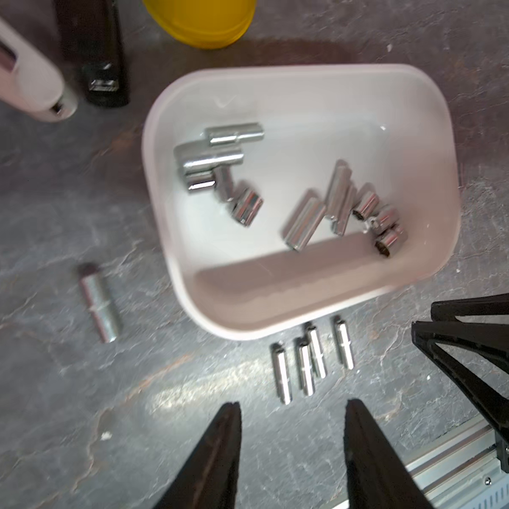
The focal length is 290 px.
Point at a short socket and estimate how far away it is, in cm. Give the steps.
Pixel: (389, 242)
Edges: (378, 250), (405, 231)
Size in the image = √((405 − 378)² + (250 − 231)²) = 33 px
Physical size ≈ 3.2 cm
Depth = focal length × physical size ÷ size in the image = 290 × 3.2 ÷ 33 = 28.1 cm
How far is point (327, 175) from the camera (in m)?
0.276
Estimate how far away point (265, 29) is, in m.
0.250
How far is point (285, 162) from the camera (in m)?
0.260
